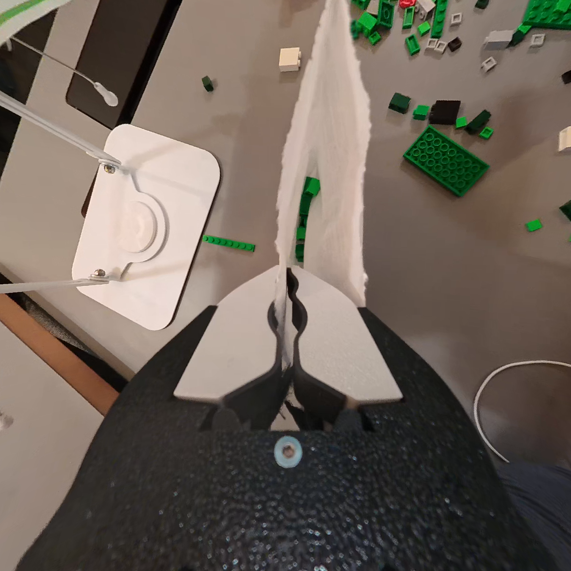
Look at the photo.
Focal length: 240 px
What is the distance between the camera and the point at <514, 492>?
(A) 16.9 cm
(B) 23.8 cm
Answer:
(A)
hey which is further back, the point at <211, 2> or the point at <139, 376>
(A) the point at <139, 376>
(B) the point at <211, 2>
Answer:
(B)
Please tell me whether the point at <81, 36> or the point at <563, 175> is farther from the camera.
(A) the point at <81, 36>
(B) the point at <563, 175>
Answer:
(A)
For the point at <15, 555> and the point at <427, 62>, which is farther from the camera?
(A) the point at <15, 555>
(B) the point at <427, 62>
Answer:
(A)
